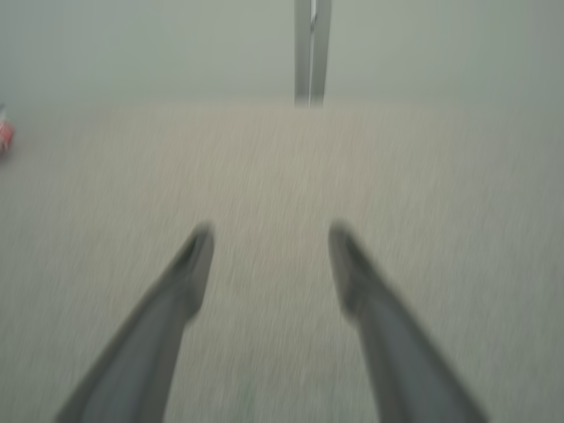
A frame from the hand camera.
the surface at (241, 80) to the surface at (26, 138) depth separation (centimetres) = 34.4
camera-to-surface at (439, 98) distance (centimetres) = 70.4
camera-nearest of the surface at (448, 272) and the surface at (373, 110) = surface at (448, 272)
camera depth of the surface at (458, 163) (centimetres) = 30.9
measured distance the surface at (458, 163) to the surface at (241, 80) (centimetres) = 57.9
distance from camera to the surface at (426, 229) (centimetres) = 24.4
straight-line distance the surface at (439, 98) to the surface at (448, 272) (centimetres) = 63.0
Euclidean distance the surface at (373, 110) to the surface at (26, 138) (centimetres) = 49.9
